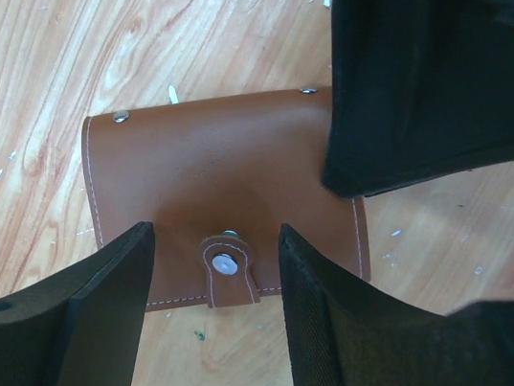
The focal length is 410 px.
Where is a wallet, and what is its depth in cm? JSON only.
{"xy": [210, 156], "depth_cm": 15.1}
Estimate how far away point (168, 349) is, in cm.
19.1
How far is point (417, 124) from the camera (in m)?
0.111
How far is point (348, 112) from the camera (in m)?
0.129
